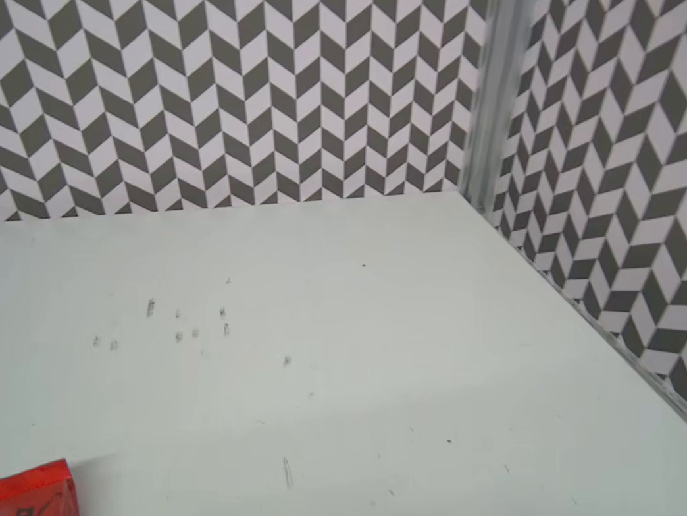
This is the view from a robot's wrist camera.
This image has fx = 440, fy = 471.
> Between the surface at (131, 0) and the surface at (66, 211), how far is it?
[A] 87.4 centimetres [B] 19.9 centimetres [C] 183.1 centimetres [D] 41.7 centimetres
[B]
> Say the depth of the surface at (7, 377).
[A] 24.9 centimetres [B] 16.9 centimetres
[A]
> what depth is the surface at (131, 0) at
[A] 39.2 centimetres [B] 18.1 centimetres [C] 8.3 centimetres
[A]
